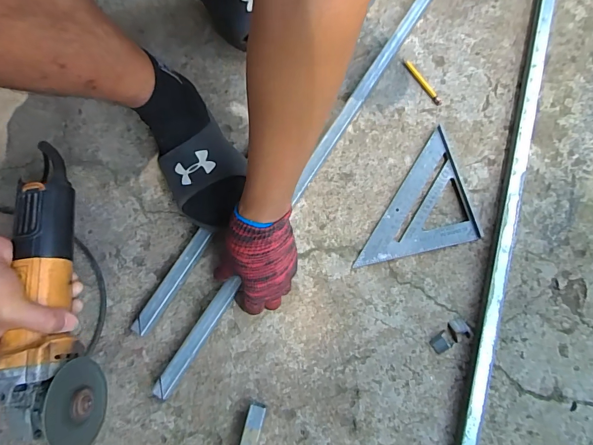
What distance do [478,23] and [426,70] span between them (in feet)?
0.42

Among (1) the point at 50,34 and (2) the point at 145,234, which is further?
(2) the point at 145,234

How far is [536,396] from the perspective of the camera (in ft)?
1.47

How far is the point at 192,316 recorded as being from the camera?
50.5cm

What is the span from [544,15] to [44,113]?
81.8 centimetres

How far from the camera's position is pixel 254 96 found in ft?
1.07

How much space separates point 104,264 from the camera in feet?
1.75

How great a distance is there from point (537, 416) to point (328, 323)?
0.27 meters

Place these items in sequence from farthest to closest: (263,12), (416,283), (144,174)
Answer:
(144,174) > (416,283) > (263,12)

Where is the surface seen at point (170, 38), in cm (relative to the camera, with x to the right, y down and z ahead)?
(-21.5, -31.4, 63.3)

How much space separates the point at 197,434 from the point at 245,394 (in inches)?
2.89

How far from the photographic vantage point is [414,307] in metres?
0.49

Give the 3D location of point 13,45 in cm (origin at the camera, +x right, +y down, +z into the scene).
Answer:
(-18.9, -11.8, 25.0)

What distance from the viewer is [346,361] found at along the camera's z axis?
0.48 meters

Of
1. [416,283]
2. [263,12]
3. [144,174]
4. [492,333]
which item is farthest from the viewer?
[144,174]

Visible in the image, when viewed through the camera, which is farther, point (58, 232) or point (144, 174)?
point (144, 174)

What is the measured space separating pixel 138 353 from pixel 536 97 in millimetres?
669

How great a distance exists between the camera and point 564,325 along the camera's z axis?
1.545 feet

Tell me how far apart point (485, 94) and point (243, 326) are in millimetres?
508

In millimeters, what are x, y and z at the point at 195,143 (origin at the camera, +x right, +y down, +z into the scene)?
(-131, -103, 485)

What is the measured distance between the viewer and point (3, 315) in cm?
33.9

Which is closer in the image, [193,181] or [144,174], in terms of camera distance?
[193,181]

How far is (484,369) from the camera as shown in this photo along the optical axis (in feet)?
1.45
